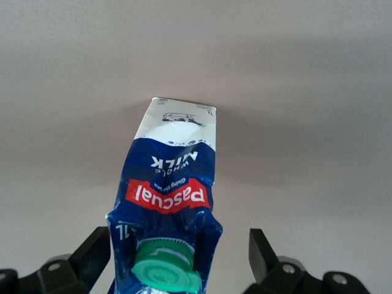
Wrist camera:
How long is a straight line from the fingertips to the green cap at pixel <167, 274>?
Close to 4.9 centimetres.
